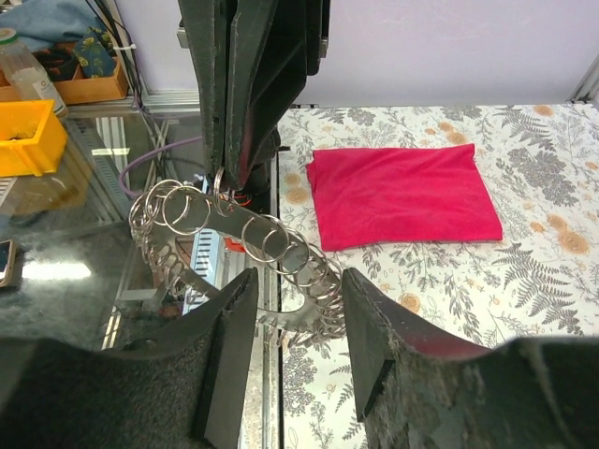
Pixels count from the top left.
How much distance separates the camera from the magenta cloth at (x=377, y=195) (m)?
0.607 m

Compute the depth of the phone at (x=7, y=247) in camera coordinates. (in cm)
53.9 cm

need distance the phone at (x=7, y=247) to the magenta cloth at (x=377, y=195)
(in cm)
57.4 cm

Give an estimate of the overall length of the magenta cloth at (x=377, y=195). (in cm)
29.3 cm

